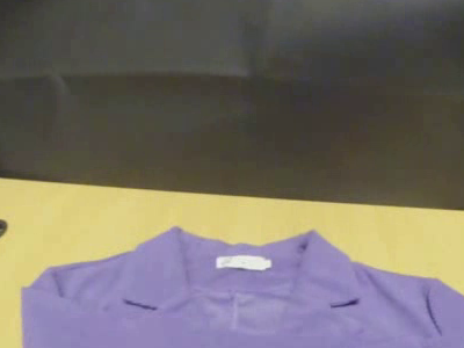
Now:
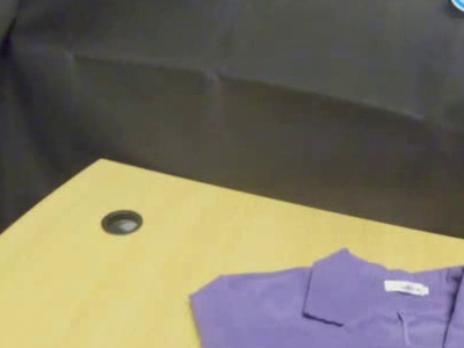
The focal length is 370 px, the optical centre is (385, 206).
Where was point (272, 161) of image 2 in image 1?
[122, 151]
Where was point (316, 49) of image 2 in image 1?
[141, 28]
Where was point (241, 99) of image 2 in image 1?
[86, 93]
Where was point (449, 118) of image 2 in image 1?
[281, 70]
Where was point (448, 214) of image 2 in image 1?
[309, 178]
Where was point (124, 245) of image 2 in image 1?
out of view
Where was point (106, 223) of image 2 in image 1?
out of view
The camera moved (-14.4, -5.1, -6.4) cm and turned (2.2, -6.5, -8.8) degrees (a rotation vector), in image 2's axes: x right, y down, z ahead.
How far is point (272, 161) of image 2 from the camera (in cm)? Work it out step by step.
Same point in image 1: (122, 151)
Lens distortion: too large to triangulate
Depth ~ 55.8 cm
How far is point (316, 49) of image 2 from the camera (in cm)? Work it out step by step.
Same point in image 1: (141, 28)
Lens distortion: too large to triangulate
Depth ~ 47.7 cm
